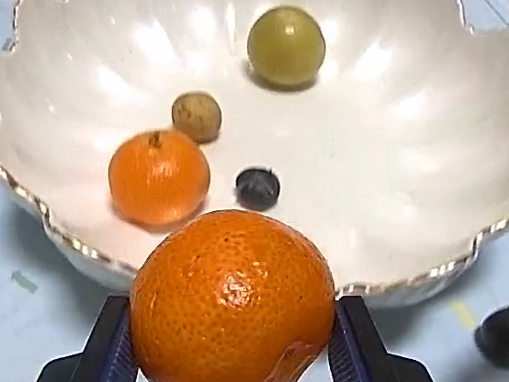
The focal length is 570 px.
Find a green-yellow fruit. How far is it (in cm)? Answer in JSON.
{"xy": [287, 48], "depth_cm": 31.8}
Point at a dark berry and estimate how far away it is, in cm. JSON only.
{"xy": [256, 187], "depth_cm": 26.4}
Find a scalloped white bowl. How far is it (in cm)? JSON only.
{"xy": [424, 130], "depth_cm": 30.9}
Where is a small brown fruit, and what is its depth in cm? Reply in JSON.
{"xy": [197, 117], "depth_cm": 28.9}
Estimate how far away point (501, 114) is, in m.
0.273
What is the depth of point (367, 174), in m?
0.290
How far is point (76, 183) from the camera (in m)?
0.263
